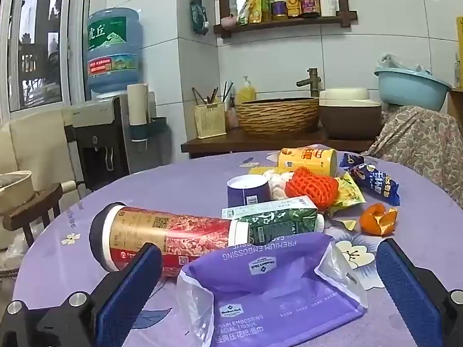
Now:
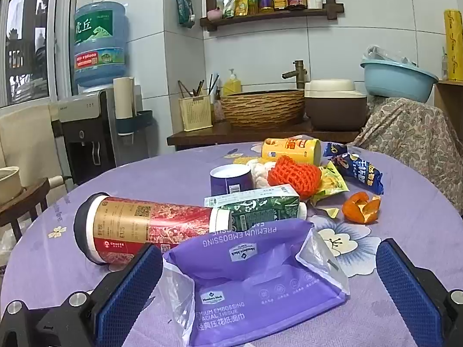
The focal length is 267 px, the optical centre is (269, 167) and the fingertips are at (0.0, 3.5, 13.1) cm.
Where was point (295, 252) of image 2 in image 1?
[314, 265]
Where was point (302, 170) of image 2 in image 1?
[320, 182]
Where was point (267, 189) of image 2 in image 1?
[285, 201]
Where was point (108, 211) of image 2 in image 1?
[124, 222]
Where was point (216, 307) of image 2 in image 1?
[235, 320]
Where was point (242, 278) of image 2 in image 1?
[261, 291]
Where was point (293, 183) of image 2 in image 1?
[310, 195]
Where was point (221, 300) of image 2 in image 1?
[240, 313]
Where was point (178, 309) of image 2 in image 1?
[197, 322]
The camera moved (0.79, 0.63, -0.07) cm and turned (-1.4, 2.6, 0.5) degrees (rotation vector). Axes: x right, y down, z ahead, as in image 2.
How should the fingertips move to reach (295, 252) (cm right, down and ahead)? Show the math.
Match in image 1: (314, 265)
Lens distortion: small
Without the rotation = (314, 265) rotated by (1.4, -2.6, -0.5) degrees = (302, 257)
Parallax in x = 302 − 295 = 7 px, too small to triangulate
Depth ≈ 24.2 cm
Right of the camera ≈ 2.4 cm
Down from the camera ≈ 7.9 cm
Offset = (right, down, depth) − fingertips = (2.4, 7.9, 24.2) − (0.0, 3.5, 13.1) = (2.4, 4.4, 11.1) cm
Between the fingers? no
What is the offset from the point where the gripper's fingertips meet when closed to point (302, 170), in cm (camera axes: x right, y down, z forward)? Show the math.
Match in image 1: (320, 182)
Lens distortion: small
Without the rotation = (320, 182) rotated by (1.4, -2.6, -0.5) degrees = (308, 175)
Parallax in x = 308 − 302 = 6 px, too small to triangulate
Depth ≈ 38.0 cm
Right of the camera = (x − centre x) × depth / focal length = (302 − 269) × 38.0 / 267 = 4.7 cm
Down from the camera = (y − centre y) × depth / focal length = (170 − 167) × 38.0 / 267 = 0.4 cm
Offset = (right, down, depth) − fingertips = (4.7, 0.4, 38.0) − (0.0, 3.5, 13.1) = (4.7, -3.1, 24.9) cm
Between the fingers? no
